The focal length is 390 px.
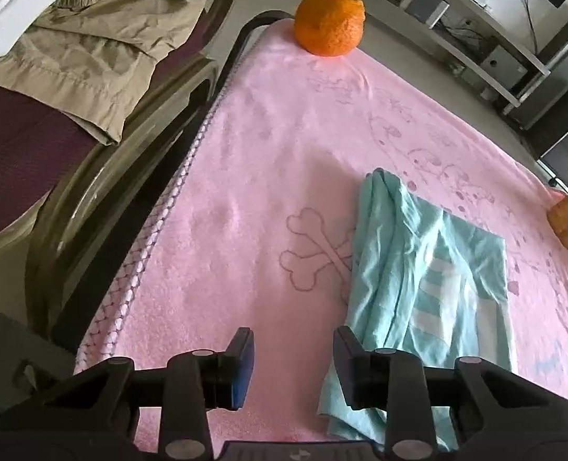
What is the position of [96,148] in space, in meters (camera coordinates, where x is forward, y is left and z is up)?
(0.223, 0.119, 0.052)

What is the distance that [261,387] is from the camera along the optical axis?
20.7 cm

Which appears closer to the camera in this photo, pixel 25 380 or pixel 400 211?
pixel 25 380

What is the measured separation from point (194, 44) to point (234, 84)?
0.060 metres

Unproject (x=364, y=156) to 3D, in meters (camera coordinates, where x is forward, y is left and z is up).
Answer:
(0.392, -0.082, 0.077)

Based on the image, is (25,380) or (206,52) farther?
(206,52)

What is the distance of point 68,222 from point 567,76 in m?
2.673

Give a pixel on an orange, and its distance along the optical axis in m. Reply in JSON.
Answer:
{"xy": [329, 25], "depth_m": 0.441}

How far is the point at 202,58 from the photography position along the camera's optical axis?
356 millimetres

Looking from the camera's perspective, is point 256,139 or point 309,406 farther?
point 256,139

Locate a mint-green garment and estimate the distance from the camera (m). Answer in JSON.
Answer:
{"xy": [408, 273], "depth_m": 0.286}

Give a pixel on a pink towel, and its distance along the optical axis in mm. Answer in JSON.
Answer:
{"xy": [256, 168], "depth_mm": 308}

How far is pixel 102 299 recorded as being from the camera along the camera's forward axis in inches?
7.84

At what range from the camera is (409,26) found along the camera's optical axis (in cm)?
204.0

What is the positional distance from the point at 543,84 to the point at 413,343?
97.45 inches

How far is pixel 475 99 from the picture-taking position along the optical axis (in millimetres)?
2127

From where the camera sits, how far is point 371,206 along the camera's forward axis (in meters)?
0.325

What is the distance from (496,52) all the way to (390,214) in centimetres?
225.8

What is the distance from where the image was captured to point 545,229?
0.549 metres

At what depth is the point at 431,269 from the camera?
313 millimetres
